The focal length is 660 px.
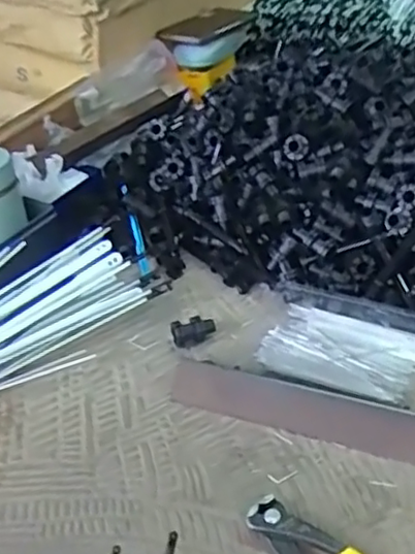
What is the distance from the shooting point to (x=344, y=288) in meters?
0.598

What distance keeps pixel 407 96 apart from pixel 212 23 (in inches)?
17.36

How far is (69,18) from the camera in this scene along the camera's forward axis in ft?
8.419

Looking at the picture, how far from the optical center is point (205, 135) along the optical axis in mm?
734

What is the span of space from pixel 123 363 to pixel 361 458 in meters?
0.214

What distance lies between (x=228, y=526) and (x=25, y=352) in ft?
0.776

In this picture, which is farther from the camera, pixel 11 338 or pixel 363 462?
pixel 11 338

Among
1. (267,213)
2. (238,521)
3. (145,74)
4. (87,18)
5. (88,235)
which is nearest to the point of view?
(238,521)

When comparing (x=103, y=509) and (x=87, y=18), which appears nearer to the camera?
(x=103, y=509)

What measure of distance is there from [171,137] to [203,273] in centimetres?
19.5

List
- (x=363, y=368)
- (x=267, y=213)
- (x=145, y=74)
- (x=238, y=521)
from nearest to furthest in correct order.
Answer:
(x=238, y=521), (x=363, y=368), (x=267, y=213), (x=145, y=74)

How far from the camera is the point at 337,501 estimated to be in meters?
0.438

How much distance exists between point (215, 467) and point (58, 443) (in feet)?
0.407

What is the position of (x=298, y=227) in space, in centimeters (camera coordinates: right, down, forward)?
(8.7, -4.7, 63.9)

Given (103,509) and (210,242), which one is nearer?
(103,509)

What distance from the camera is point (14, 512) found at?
0.443 meters

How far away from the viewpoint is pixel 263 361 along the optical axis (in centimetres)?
54.7

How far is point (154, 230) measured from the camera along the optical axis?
715 millimetres

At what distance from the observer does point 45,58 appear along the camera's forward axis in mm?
2740

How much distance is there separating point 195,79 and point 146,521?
2.287 feet

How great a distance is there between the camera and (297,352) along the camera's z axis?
0.554m

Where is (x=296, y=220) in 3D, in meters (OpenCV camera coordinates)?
(0.085, -0.054, 0.639)

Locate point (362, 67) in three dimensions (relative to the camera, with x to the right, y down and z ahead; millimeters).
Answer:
(159, -213, 698)
